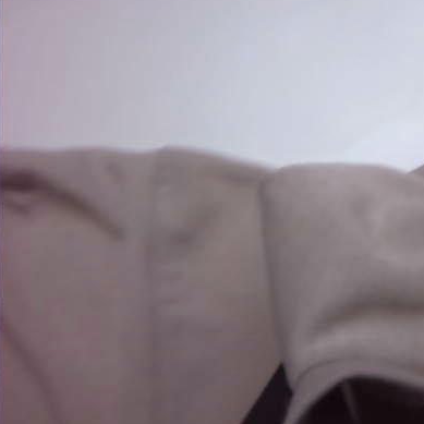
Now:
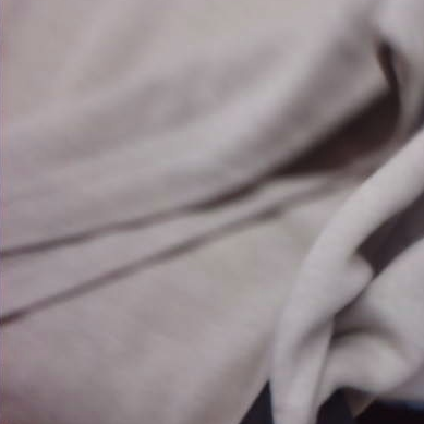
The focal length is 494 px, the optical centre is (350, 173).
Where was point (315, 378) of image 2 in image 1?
moved
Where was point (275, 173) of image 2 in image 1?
out of view
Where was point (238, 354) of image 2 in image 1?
out of view
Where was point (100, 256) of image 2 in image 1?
out of view
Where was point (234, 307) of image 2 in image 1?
out of view
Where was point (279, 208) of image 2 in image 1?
out of view
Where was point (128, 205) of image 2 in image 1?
out of view
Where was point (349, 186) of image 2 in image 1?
out of view
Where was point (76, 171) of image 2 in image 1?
out of view
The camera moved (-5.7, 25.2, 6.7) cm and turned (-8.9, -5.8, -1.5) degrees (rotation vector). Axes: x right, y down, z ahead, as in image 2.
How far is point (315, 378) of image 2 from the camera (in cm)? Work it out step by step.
Match in image 1: it moved, so can't triangulate
Estimated depth ≈ 9.2 cm
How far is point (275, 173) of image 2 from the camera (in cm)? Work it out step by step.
Match in image 1: out of view, so can't triangulate
Estimated depth ≈ 15.2 cm
